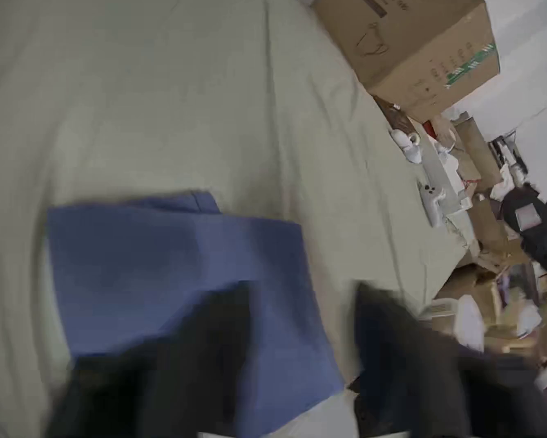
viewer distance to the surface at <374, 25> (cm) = 54
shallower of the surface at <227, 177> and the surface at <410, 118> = surface at <227, 177>
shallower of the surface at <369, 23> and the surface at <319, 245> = surface at <319, 245>
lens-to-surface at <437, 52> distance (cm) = 45
